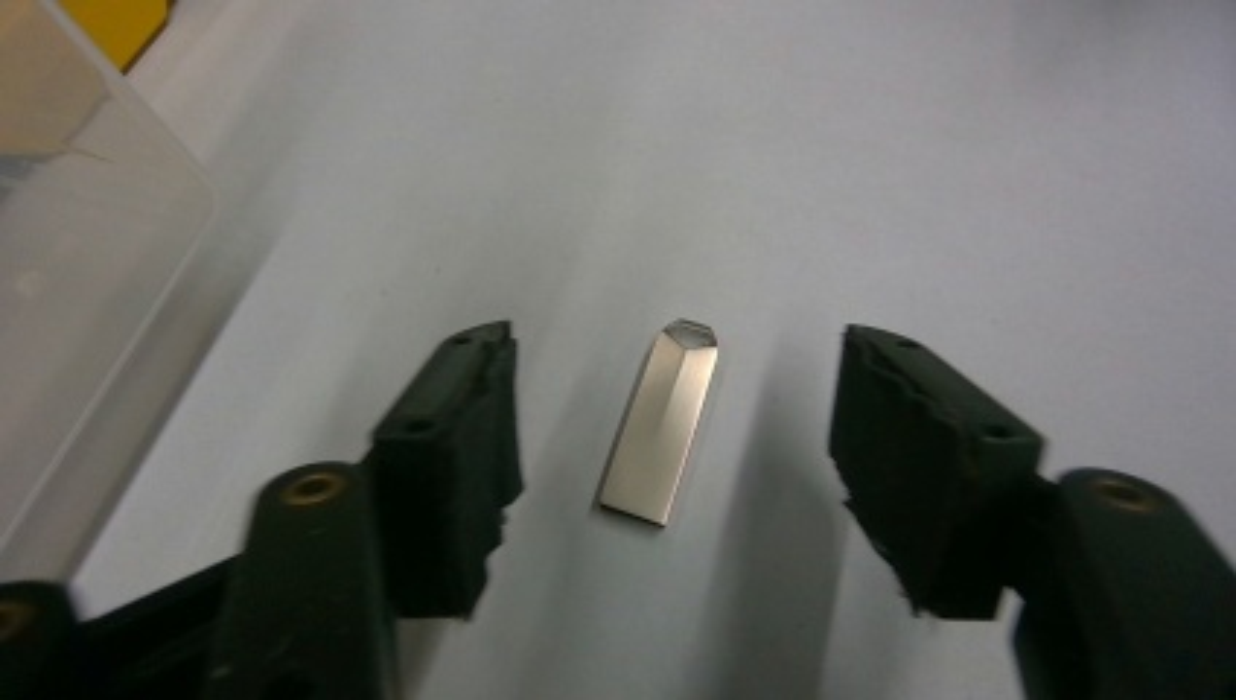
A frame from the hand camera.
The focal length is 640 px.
(1) Determine the physical width of the small metal flash drive.
Solution: 0.5 in
(2) For this photo, is the small metal flash drive or the white table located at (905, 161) closer to the camera?
Solution: The small metal flash drive
(3) Check the length of the small metal flash drive.
Solution: 1.5 in
